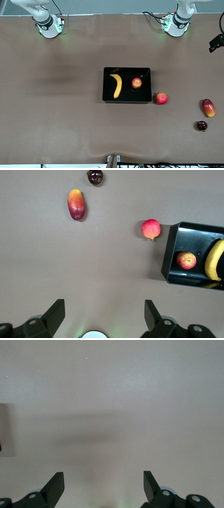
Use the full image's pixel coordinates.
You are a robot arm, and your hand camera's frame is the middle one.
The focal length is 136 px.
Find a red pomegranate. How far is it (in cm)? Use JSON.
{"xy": [151, 229], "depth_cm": 52.2}
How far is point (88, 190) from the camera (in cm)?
57.0
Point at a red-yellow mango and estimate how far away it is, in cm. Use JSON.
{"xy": [76, 204], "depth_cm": 53.0}
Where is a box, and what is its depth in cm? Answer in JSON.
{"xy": [170, 257], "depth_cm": 53.2}
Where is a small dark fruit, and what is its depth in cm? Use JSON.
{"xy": [95, 176], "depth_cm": 51.5}
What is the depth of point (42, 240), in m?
0.618
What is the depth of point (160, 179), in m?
0.552
